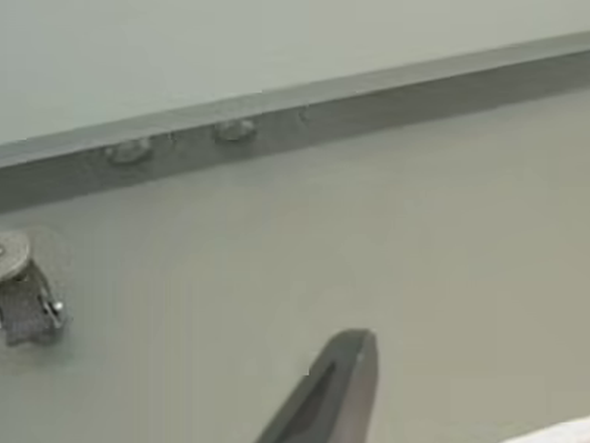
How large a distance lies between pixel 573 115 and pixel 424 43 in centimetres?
16.9

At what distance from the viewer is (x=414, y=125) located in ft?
2.325

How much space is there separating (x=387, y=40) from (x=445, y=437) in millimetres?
342

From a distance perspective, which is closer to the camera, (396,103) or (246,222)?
(246,222)

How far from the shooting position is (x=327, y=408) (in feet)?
0.295

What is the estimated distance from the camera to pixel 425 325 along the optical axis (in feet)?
1.772

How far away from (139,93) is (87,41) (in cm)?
5.3

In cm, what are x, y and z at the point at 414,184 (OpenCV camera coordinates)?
(10.7, -3.5, 65.2)

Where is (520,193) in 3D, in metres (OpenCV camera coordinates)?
(0.197, -0.028, 0.622)

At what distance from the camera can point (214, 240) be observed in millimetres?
645

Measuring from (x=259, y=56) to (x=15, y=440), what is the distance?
0.340m

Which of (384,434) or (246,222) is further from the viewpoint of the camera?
(246,222)

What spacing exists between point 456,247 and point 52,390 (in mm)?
321

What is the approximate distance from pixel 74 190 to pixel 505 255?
390mm

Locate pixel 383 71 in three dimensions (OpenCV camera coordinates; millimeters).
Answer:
(79, -132, 652)

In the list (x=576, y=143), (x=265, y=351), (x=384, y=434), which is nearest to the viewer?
(x=384, y=434)

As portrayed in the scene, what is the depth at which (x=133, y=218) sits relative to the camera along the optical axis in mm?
683

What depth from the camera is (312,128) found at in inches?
28.64

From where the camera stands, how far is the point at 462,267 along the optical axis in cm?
57.3

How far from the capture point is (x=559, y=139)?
25.99 inches

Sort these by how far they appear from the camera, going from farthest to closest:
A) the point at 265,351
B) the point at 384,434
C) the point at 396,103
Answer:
1. the point at 396,103
2. the point at 265,351
3. the point at 384,434

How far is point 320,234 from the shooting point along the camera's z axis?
2.060 feet
